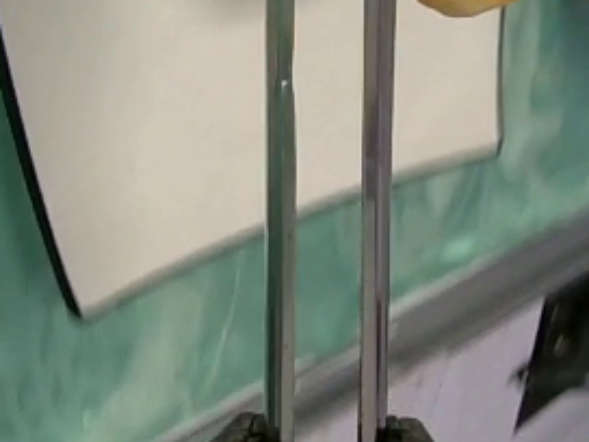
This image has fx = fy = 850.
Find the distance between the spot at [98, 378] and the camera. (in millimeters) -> Approximately 324 millimetres
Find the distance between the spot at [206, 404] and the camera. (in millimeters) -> Approximately 362 millimetres
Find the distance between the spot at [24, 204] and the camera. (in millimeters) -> Approximately 280 millimetres
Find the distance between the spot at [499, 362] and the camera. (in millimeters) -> Approximately 531 millimetres
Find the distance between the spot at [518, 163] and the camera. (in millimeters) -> Approximately 447 millimetres
